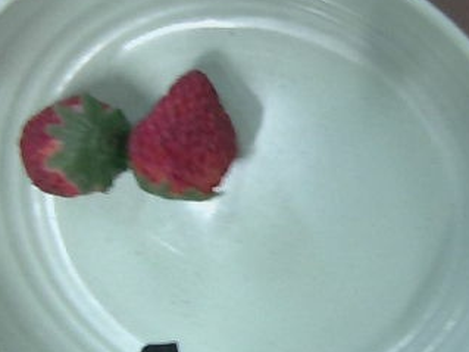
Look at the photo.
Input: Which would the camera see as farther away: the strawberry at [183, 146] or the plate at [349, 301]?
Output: the plate
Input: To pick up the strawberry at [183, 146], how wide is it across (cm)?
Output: about 3.3 centimeters
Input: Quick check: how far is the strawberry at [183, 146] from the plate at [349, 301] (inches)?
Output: about 3.3 inches
